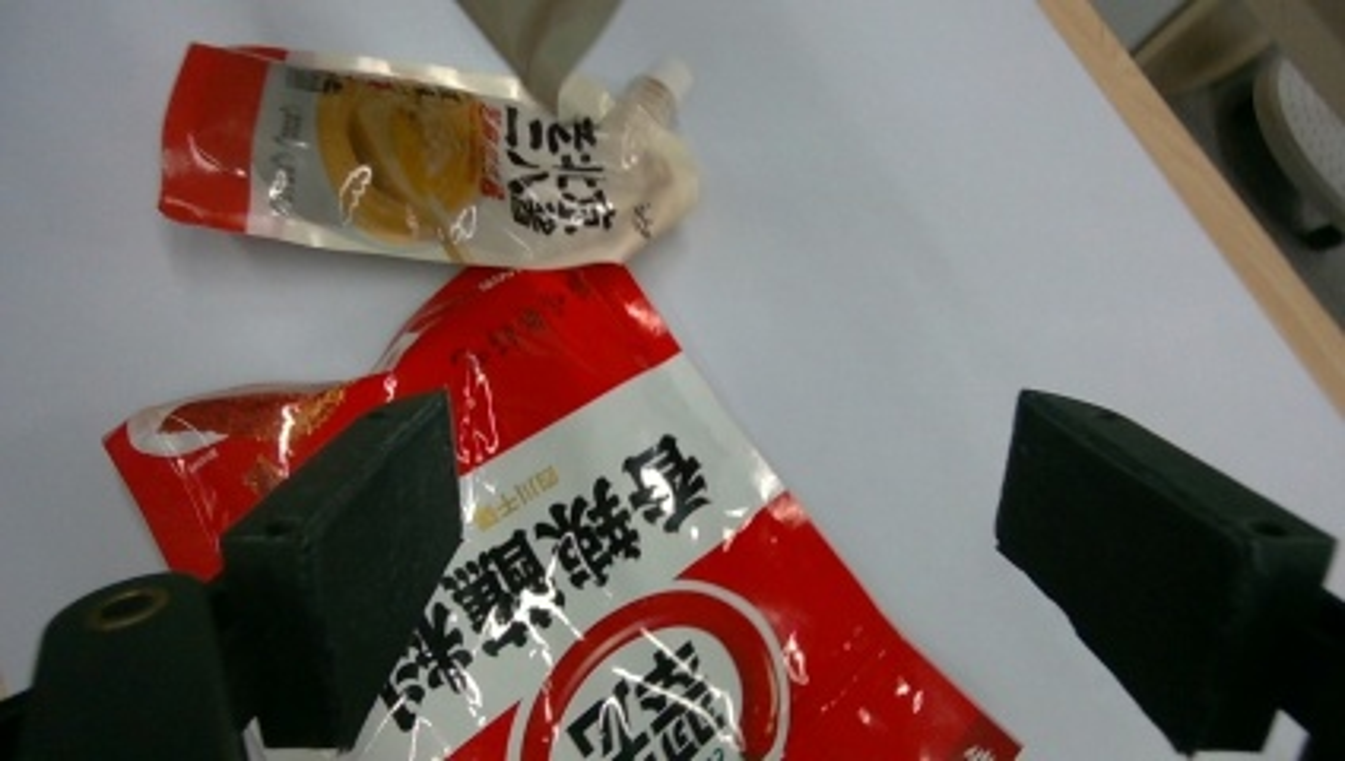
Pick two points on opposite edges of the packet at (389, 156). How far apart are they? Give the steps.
Actual span ≈ 16.0 cm
Edge pixels: (161, 149), (694, 167)
Span in the image = √((694 − 161)² + (167 − 149)²) = 533 px
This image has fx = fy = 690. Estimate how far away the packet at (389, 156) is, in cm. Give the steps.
Depth = focal length × actual span / span in the image = 690 × 16.0 / 533 = 20.7 cm
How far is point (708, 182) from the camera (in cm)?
27.2
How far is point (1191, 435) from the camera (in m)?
0.295
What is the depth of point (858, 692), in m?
0.204
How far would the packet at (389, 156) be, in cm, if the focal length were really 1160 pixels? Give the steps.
Depth = focal length × actual span / span in the image = 1160 × 16.0 / 533 = 34.8 cm
